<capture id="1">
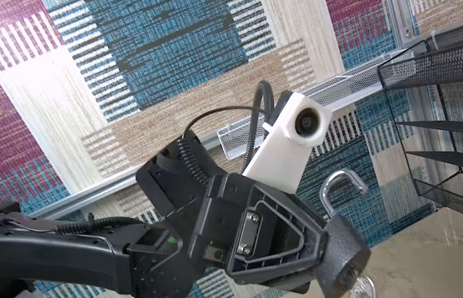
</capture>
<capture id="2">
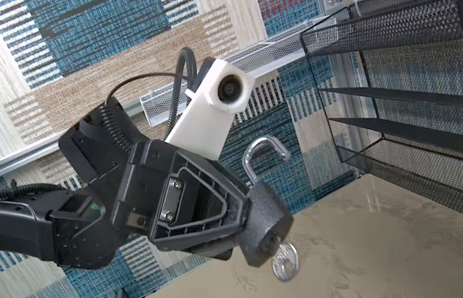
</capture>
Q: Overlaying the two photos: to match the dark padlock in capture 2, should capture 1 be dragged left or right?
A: left
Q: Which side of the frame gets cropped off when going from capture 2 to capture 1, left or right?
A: right
